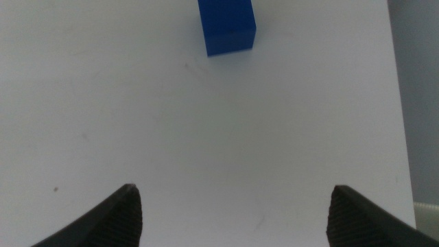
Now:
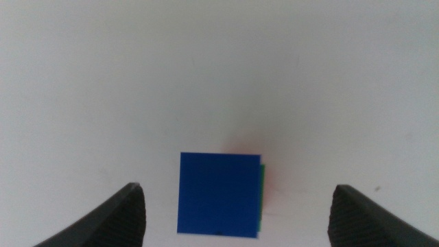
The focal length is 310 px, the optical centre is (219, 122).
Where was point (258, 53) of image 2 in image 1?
out of view
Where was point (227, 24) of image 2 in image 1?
out of view
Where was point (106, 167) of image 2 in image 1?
out of view
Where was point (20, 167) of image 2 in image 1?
out of view
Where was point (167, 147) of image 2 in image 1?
out of view
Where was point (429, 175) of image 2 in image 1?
[103, 158]
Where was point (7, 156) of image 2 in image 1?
out of view
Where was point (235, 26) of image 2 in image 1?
out of view
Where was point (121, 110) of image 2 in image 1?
out of view
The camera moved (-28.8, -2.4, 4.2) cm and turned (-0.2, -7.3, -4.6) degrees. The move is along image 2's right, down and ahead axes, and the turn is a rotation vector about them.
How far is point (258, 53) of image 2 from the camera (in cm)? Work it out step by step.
Same point in image 1: out of view, so can't triangulate
Depth ~ 33.6 cm
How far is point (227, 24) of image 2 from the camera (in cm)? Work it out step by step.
Same point in image 1: out of view, so can't triangulate
Depth ~ 34.3 cm
